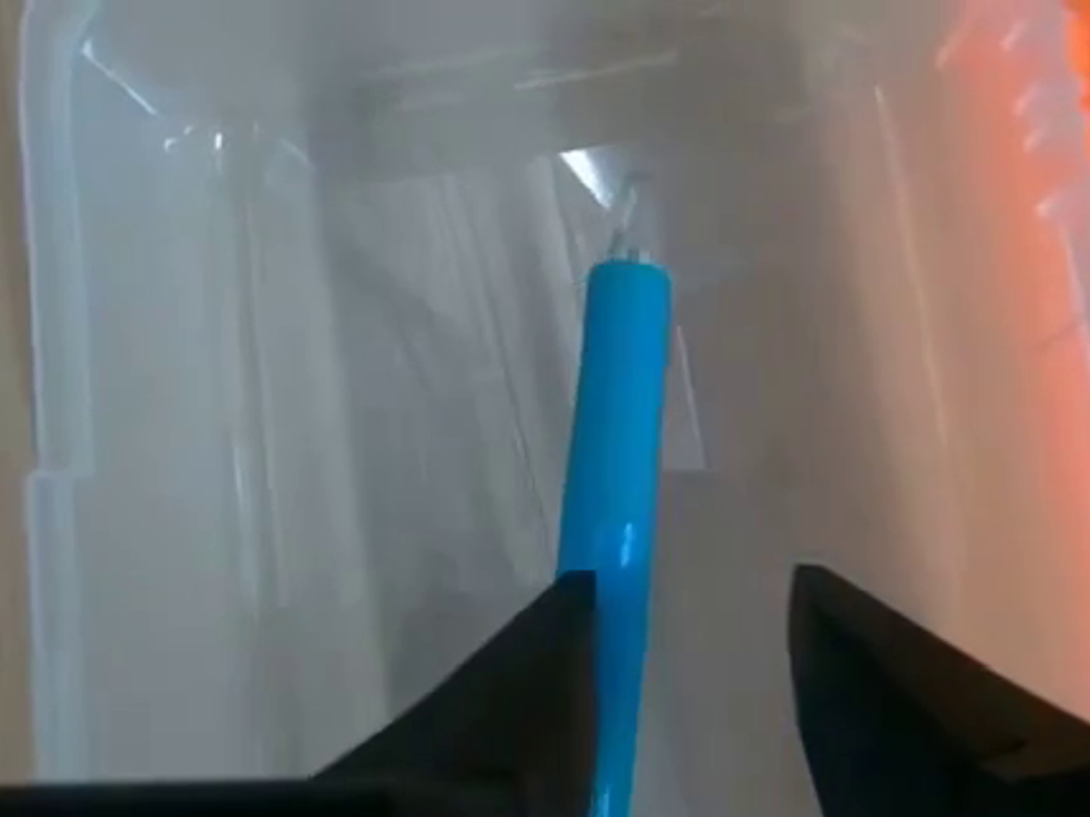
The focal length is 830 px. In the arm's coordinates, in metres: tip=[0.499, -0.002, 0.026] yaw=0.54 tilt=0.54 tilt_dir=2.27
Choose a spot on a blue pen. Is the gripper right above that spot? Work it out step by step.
Blue pen: at (620, 411)
Spot straight below the gripper: (690, 599)
Error right in the picture ≈ -0.010 m
Error up in the picture ≈ 0.027 m
Picture right, in the arm's axes = (cos(yaw), sin(yaw)) = (cos(0.54), sin(0.54)) = (0.858, 0.514)
Picture up, in the arm's axes = (-sin(yaw), cos(yaw)) = (-0.514, 0.858)
Move = error right × picture right + error up × picture up = -0.010 × (0.858, 0.514) + 0.027 × (-0.514, 0.858) = (-0.022, 0.018) m
Goal = tip + move = (0.499, -0.002) + (-0.022, 0.018) = (0.477, 0.016) m
Length of the move = √((-0.022)² + 0.018²) = 0.028 m
Lined up (within 0.02 m)? 0.028 ≥ 0.02, so no
